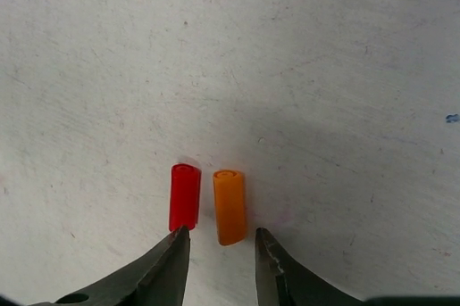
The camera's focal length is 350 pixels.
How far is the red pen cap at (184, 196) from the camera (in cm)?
15.6
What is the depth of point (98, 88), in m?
0.163
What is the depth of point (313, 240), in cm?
14.0
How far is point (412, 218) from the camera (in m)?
0.118
